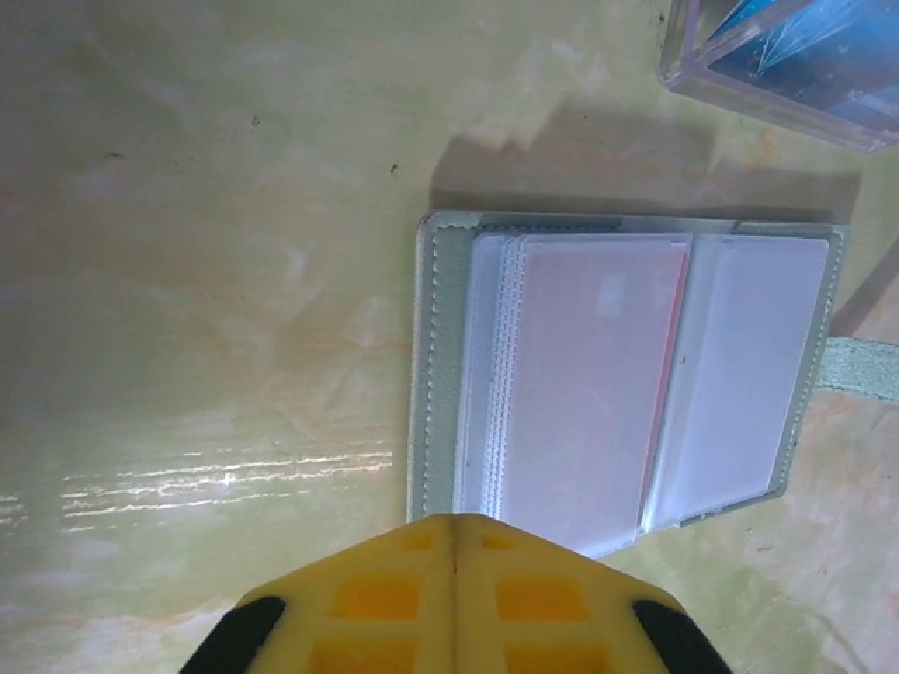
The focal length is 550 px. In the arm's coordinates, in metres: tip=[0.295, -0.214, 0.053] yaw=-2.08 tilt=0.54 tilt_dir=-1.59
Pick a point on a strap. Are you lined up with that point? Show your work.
Strap: at (860, 368)
Going straight down, the gripper lands at: (374, 421)
Offset right in the image ≈ 0.187 m
Offset up in the image ≈ -0.010 m (measured in the arm's xy plane; from this camera angle, the point appears above the landing spot)
Image right, in the arm's axes = (cos(yaw), sin(yaw)) = (cos(-2.08), sin(-2.08)) = (-0.487, -0.873)
Image up, in the arm's axes = (-sin(yaw), cos(yaw)) = (0.873, -0.487)
Move = offset right * image right + offset up * image up = 0.187 * (-0.487, -0.873) + (-0.010) * (0.873, -0.487) = (-0.100, -0.158) m
New position = tip + move = (0.295, -0.214) + (-0.100, -0.158) = (0.195, -0.372) m
Length of the move = sqrt((-0.100)^2 + (-0.158)^2) = 0.187 m
Lined up (within 0.02 m)? 0.187 >= 0.02, so no
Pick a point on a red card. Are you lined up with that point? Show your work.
Red card: at (597, 379)
Going straight down, the gripper lands at: (374, 421)
Offset right in the image ≈ 0.058 m
Offset up in the image ≈ 0.004 m
Image right, in the arm's axes = (cos(yaw), sin(yaw)) = (cos(-2.08), sin(-2.08)) = (-0.487, -0.873)
Image up, in the arm's axes = (-sin(yaw), cos(yaw)) = (0.873, -0.487)
Move = offset right * image right + offset up * image up = 0.058 * (-0.487, -0.873) + 0.004 * (0.873, -0.487) = (-0.025, -0.053) m
New position = tip + move = (0.295, -0.214) + (-0.025, -0.053) = (0.270, -0.267) m
Length of the move = sqrt((-0.025)^2 + (-0.053)^2) = 0.059 m
Lined up (within 0.02 m)? 0.059 >= 0.02, so no
